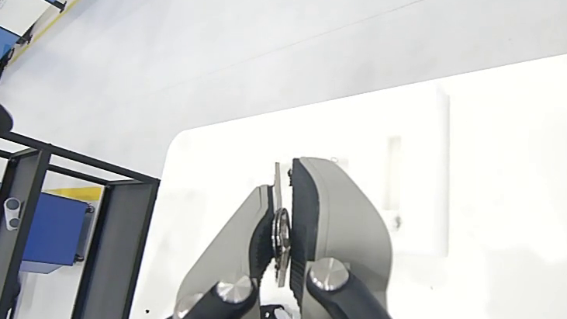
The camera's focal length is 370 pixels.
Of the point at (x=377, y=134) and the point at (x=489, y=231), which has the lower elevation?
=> point at (x=489, y=231)
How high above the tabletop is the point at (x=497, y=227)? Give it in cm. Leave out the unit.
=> 0.0
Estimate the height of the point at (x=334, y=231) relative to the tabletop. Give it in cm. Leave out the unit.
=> 35.1
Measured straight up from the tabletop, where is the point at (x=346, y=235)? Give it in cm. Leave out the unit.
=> 35.0
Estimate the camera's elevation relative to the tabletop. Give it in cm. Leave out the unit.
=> 43.5
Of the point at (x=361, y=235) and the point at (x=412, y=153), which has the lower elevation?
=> point at (x=412, y=153)
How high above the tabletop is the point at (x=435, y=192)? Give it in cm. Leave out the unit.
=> 3.1
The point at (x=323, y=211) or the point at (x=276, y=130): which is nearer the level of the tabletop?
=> point at (x=276, y=130)
